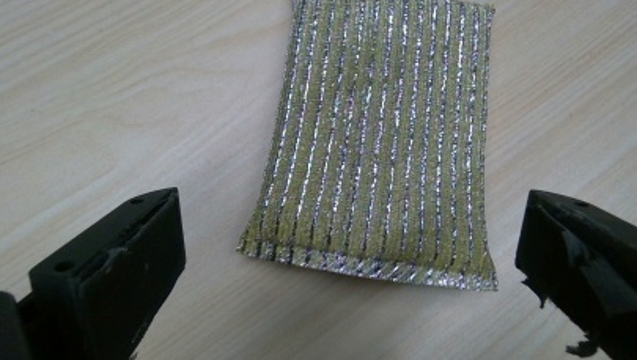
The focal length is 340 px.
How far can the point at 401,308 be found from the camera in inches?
5.17

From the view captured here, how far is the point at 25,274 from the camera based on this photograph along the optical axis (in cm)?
13.2

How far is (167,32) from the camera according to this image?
161 millimetres

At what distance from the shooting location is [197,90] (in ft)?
0.505

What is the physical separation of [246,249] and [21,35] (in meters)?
0.148

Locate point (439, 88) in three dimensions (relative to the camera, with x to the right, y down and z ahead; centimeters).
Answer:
(5.5, -4.2, 15.5)

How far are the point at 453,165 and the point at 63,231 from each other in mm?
164

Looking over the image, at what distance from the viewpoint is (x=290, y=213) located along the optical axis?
0.132 metres

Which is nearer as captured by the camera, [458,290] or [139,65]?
[458,290]

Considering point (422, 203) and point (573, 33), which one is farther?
point (573, 33)

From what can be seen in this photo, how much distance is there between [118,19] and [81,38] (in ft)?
0.063

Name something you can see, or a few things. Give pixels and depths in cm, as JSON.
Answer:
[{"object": "sponge", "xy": [384, 142], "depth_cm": 14.8}]

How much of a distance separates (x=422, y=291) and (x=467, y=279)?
0.70 inches

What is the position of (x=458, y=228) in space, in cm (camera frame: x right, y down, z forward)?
(5.6, 2.0, 13.7)

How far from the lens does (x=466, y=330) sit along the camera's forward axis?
130 millimetres

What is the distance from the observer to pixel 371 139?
0.488 ft

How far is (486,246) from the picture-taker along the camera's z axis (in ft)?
0.434
